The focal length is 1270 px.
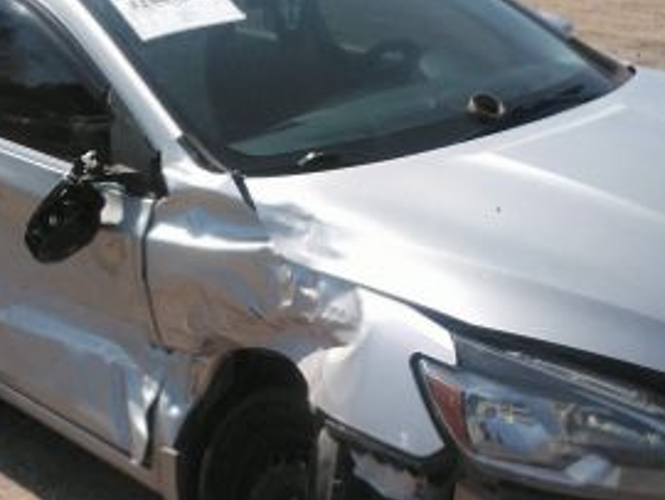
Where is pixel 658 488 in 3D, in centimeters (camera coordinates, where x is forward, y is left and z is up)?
(242, -62, -45)

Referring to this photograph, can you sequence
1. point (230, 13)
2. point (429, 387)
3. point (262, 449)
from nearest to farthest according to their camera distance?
1. point (429, 387)
2. point (262, 449)
3. point (230, 13)

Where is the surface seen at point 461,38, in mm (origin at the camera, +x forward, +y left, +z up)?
(4024, -397, 653)

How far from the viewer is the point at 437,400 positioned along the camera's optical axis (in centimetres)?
252

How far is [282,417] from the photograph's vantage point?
2993mm

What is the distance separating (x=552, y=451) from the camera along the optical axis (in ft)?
8.02

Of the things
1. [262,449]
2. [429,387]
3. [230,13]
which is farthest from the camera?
[230,13]

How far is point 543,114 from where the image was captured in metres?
3.61

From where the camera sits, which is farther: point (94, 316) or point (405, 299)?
point (94, 316)

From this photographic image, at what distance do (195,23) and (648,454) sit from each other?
72.7 inches

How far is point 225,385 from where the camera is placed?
312 centimetres

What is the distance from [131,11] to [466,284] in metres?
1.45

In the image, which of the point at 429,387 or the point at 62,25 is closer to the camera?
the point at 429,387

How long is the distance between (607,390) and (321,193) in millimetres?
875

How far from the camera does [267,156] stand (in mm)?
3230

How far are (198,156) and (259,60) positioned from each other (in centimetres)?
51

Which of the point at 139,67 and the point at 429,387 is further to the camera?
the point at 139,67

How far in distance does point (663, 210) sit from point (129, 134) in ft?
4.47

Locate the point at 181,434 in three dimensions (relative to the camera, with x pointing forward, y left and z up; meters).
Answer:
(3.22, 0.39, -0.47)

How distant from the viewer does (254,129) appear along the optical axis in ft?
11.0

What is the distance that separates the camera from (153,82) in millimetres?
3374

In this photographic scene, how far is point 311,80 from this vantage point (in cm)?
361

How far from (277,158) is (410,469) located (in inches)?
39.4
